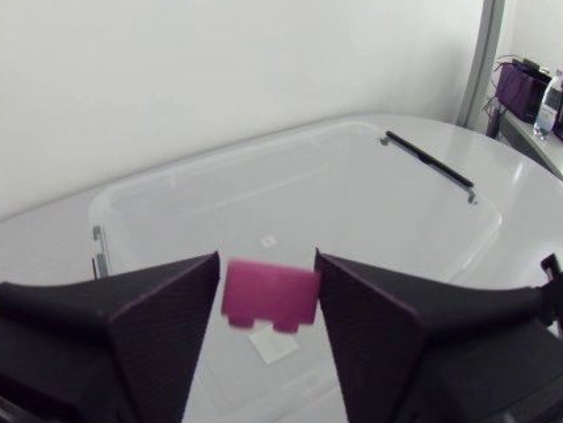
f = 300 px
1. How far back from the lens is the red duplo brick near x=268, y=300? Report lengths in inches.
3.8 inches
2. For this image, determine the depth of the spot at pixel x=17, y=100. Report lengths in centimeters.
30.5 centimeters
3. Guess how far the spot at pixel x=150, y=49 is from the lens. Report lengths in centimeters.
40.1 centimeters
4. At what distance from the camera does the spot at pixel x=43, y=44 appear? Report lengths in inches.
11.3 inches
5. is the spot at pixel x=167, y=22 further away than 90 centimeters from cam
no
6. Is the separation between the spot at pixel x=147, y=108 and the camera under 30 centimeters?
no
